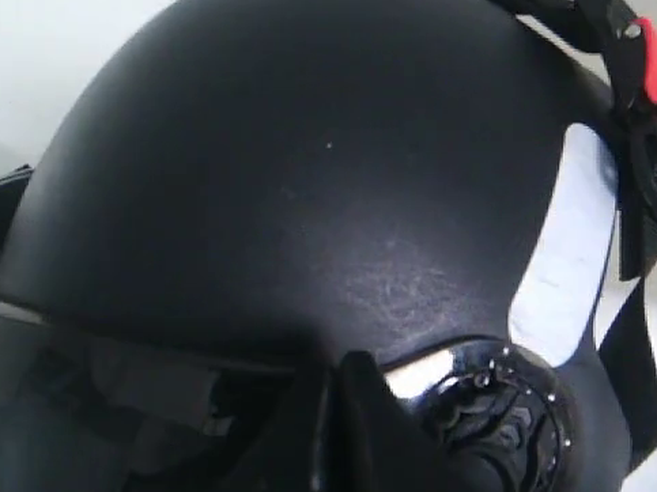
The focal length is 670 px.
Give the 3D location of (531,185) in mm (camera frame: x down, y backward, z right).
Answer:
(-13, -143, 43)

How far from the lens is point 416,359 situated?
125 mm

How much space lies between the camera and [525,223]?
0.461 feet

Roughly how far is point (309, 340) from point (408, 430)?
37mm

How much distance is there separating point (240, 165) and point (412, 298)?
0.140 feet

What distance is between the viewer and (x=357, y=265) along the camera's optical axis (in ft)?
0.418

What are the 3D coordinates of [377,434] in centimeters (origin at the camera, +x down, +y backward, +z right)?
(2.4, -8.8, 0.6)

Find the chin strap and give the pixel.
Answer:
(645, 143)

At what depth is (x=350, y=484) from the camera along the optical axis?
84 millimetres

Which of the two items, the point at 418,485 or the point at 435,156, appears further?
the point at 435,156

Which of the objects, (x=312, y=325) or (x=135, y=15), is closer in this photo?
(x=312, y=325)

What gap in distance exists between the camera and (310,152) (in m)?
0.132

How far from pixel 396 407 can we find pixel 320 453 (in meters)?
0.016

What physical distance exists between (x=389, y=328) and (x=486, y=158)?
4.3 centimetres

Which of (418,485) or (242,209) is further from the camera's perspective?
(242,209)

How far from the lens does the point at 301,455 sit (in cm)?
8.3

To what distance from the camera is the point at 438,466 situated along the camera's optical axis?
0.080m

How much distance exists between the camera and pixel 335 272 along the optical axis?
12.6 cm
